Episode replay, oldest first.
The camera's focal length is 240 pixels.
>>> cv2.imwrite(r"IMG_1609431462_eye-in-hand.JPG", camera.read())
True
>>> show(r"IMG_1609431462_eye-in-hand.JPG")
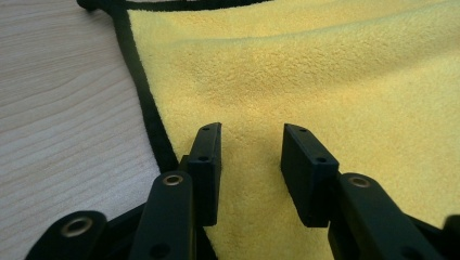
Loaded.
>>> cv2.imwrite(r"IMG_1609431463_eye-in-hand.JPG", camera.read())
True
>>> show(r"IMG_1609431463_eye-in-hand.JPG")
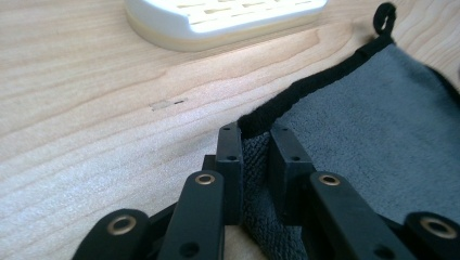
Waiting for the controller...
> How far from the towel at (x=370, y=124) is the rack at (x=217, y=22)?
10.8 cm
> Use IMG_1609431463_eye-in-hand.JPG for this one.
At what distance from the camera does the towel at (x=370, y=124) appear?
13.2 cm
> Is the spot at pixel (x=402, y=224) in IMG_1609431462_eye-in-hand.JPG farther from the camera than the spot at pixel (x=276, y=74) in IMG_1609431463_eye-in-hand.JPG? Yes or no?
no
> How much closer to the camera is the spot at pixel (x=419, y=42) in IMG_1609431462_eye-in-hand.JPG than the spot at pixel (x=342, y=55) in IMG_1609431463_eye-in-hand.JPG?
3.4 cm
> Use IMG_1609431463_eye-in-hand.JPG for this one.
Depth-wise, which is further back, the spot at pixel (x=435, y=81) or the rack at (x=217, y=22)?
the spot at pixel (x=435, y=81)
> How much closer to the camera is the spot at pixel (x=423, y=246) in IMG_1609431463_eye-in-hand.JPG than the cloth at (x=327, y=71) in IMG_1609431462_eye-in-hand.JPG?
8.3 cm
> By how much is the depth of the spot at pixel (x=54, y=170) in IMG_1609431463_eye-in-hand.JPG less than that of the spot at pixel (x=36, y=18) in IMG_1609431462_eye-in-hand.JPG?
7.3 cm
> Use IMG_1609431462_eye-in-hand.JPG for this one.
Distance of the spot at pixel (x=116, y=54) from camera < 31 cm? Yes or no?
yes
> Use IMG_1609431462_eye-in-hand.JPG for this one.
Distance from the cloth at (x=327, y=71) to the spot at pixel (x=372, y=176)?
6.2 cm
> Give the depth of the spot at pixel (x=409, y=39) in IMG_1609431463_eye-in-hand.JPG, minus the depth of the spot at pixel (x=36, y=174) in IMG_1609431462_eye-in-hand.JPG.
12.0 cm
